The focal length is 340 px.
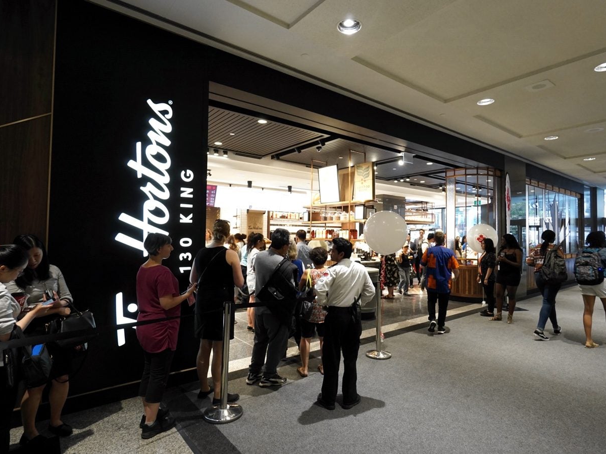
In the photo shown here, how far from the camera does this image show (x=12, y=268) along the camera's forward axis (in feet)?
6.56

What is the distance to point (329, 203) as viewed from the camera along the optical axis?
7373 mm

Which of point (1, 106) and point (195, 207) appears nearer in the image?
point (1, 106)

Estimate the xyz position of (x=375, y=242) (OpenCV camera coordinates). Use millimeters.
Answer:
(1097, 234, 5061)

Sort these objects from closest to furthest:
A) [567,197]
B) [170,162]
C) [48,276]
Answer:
1. [48,276]
2. [170,162]
3. [567,197]

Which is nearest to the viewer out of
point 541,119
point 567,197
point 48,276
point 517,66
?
point 48,276

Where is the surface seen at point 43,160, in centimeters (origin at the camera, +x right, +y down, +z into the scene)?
(-213, -55, 295)

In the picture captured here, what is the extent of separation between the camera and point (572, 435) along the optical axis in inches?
98.8

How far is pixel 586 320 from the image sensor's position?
15.2ft

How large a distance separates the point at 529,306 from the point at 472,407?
5.83m

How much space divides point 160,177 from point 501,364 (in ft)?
14.3

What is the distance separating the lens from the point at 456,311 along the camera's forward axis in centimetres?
685

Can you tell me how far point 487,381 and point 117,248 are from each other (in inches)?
154

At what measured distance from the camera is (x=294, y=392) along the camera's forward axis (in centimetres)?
337

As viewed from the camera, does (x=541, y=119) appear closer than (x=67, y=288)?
No

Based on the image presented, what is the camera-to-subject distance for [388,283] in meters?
7.35

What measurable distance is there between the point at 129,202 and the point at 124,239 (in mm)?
351

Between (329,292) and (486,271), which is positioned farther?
(486,271)

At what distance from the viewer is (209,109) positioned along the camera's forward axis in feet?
17.3

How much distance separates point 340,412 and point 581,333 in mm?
4692

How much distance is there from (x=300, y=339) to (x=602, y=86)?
5423 millimetres

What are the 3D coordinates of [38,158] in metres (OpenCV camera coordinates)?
(-2.16, -0.57, 2.94)

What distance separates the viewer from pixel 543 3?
300 centimetres
